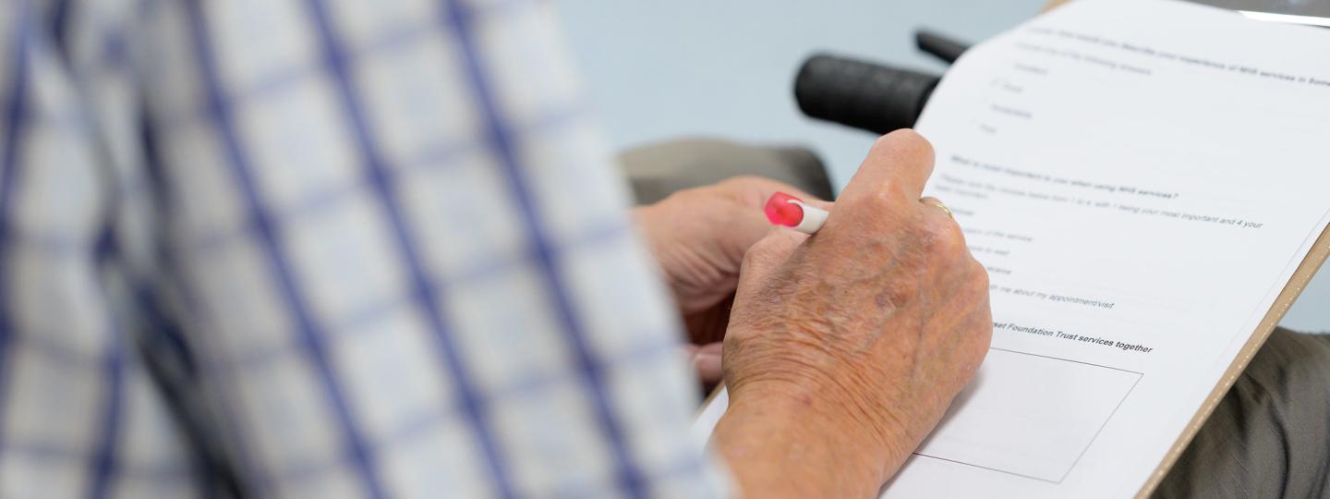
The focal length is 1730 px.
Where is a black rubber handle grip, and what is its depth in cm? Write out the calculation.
Position in the image: (862, 93)
Endpoints: (794, 84), (927, 102)
Span in the image = sqrt((927 - 794)^2 + (102 - 84)^2) = 134 px
Physical span: about 7.5 cm
Depth = focal length * physical span / span in the image = 1730 * 7.5 / 134 = 96.8 cm
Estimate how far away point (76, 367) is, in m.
0.51
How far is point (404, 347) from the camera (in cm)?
51.8
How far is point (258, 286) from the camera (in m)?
0.51
